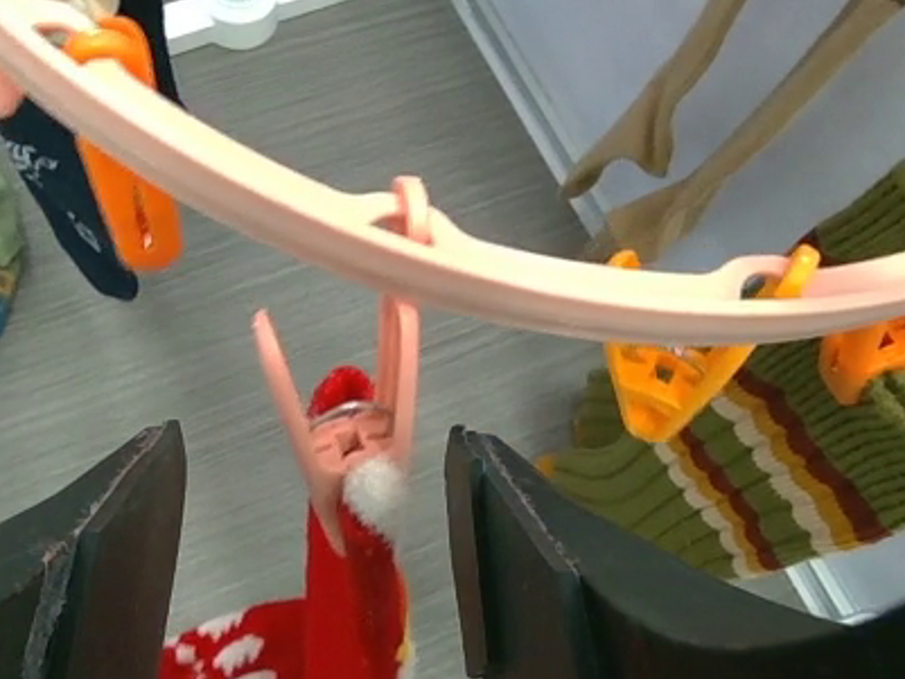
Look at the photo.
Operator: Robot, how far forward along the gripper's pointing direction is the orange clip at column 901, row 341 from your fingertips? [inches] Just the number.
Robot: 1.8
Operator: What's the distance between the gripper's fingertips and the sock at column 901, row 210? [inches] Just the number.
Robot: 7.7
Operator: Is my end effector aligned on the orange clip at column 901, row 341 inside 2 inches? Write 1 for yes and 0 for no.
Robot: 0
